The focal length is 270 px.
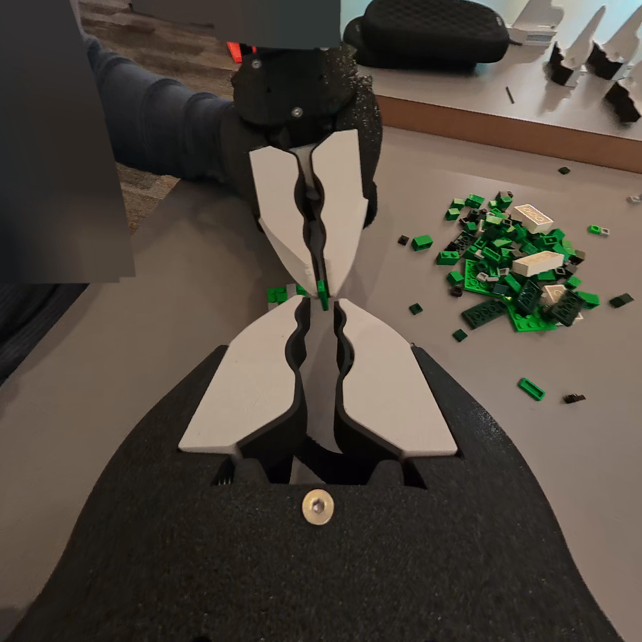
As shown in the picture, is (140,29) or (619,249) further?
(140,29)

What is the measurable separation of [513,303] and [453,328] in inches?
2.23

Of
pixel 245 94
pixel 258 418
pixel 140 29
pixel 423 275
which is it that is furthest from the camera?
pixel 140 29

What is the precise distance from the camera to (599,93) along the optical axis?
33.5 cm

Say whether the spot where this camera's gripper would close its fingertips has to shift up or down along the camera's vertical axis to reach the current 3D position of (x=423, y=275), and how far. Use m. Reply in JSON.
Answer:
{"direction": "up", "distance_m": 0.031}

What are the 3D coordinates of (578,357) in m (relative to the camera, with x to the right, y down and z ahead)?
(0.198, 0.028, 0.207)

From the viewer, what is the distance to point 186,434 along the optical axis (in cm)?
6.5

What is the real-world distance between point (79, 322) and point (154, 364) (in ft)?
0.252

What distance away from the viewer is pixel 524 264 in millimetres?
222

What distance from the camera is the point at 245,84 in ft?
0.510

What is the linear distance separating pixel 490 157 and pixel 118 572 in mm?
432

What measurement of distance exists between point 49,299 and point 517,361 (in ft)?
1.322

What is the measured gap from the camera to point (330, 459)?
0.567 feet

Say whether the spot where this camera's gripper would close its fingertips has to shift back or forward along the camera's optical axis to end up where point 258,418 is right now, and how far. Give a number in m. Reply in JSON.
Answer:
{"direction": "back", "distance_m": 0.074}

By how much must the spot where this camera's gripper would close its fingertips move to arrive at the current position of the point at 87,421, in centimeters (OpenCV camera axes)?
(-15.7, 7.7, 3.8)

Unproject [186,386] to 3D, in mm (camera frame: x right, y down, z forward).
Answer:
(-39, 19, 79)

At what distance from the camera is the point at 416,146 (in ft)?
1.080

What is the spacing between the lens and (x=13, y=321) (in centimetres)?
22.0

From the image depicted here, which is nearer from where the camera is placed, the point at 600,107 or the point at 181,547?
the point at 181,547

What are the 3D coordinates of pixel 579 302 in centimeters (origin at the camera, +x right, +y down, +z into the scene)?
(20.4, -1.5, 21.2)

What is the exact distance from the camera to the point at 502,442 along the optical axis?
0.213 ft

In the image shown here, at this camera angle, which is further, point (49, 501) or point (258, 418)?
point (49, 501)

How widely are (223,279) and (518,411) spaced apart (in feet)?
0.817

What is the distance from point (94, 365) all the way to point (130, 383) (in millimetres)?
33

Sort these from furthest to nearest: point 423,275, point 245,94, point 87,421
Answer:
point 423,275 > point 87,421 > point 245,94

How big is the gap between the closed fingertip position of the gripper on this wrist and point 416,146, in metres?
0.297

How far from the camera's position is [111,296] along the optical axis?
8.88 inches
